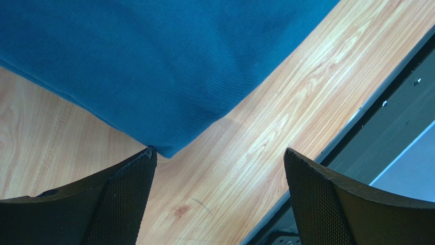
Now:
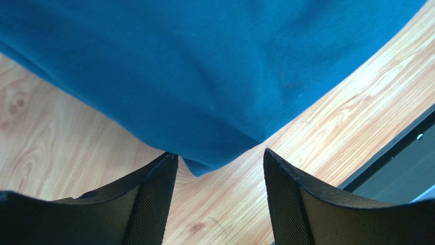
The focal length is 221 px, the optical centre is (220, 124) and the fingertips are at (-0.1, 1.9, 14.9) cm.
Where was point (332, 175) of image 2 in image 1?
[309, 147]
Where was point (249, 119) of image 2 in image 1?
[209, 92]
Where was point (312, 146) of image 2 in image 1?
[285, 117]
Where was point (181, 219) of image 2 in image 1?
[164, 202]
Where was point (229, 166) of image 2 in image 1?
[206, 142]
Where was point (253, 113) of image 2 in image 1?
[213, 86]
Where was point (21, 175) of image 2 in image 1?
out of view
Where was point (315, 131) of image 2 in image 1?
[287, 102]
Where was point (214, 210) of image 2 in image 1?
[197, 191]
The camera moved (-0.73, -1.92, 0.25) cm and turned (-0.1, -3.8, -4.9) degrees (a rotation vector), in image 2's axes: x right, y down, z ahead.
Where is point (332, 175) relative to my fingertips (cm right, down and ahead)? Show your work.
In image 1: (309, 147)
Lens distortion: small
Without the rotation = (309, 147) rotated by (0.1, 3.8, 4.9) degrees = (324, 156)
Disparity in y = 156 - 175 = -19 px
Pixels from centre = 156 - 124 = 32 px
Depth = (focal length * move down - pixels from centre * move ahead) / disparity = (221 * (-1.92) - 32 * 0.25) / (-19) = (-424.32 - 8) / (-19) = -432.32 / (-19) = 22.8 cm
Right of the camera = (x - centre x) * depth / focal length = (332 - 220) * 22.8 / 221 = 11.6 cm
Down from the camera = (y - centre y) * depth / focal length = (175 - 124) * 22.8 / 221 = 5.3 cm
From the fingertips = (right, down, depth) - fingertips = (11.6, 5.3, 22.8) - (-0.1, 1.9, 14.9) = (11.7, 3.4, 7.9) cm
Between the fingers? no
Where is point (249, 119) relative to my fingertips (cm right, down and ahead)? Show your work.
In image 1: (209, 92)
Lens distortion: small
Without the rotation = (209, 92) rotated by (0.1, 3.8, 4.9) degrees = (226, 91)
Disparity in y = 91 - 119 = -28 px
Pixels from centre = 91 - 124 = -33 px
Depth = (focal length * move down - pixels from centre * move ahead) / disparity = (221 * (-1.92) - (-33) * 0.25) / (-28) = (-424.32 - (-8.25)) / (-28) = -416.07 / (-28) = 14.9 cm
Right of the camera = (x - centre x) * depth / focal length = (249 - 220) * 14.9 / 221 = 2.0 cm
Down from the camera = (y - centre y) * depth / focal length = (119 - 124) * 14.9 / 221 = -0.3 cm
From the fingertips = (right, down, depth) - fingertips = (2.0, -0.3, 14.9) - (-0.1, 1.9, 14.9) = (2.1, -2.2, 0.0) cm
Between the fingers? no
